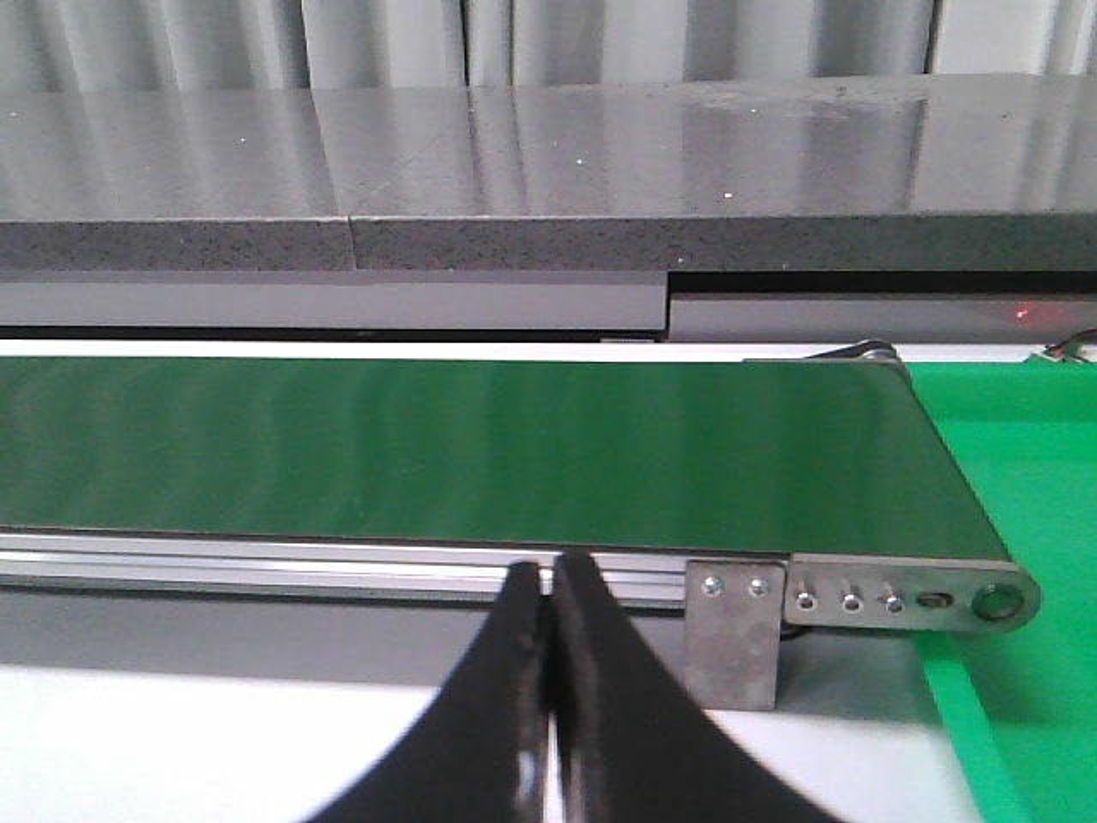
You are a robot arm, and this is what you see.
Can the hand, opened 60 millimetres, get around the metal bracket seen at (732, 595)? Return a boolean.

true

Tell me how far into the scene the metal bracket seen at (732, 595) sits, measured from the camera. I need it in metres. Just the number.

0.294

